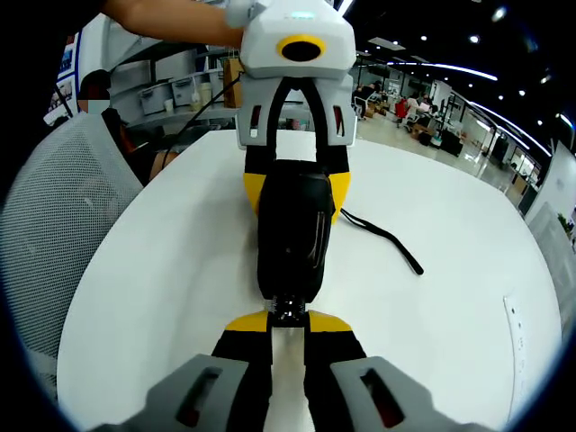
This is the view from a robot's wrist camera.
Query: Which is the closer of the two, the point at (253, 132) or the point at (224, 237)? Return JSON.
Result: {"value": "point at (253, 132)"}
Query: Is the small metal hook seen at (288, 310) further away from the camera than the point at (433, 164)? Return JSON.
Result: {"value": false}
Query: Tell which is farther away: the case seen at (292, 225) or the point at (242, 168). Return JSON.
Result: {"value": "point at (242, 168)"}
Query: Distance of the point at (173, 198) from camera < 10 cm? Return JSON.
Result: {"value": false}
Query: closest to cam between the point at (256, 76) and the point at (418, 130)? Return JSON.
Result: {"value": "point at (256, 76)"}
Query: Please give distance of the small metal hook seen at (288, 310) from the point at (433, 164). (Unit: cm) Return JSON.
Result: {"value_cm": 55.5}
